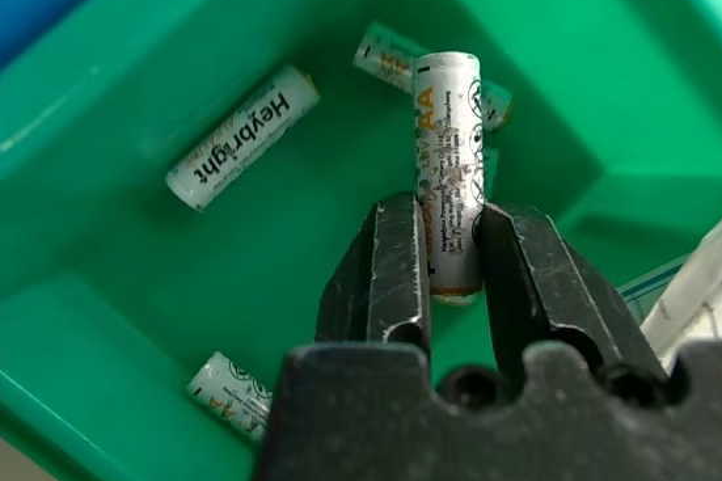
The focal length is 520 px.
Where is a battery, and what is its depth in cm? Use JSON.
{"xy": [283, 98], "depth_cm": 15.6}
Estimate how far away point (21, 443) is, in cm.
10.7
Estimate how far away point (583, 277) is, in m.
0.075
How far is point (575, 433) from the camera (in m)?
0.054
